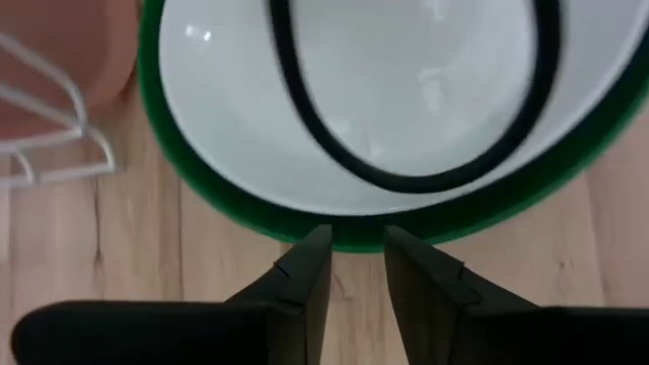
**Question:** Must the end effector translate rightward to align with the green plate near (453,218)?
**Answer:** Yes.

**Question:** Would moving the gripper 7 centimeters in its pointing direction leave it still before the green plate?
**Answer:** No.

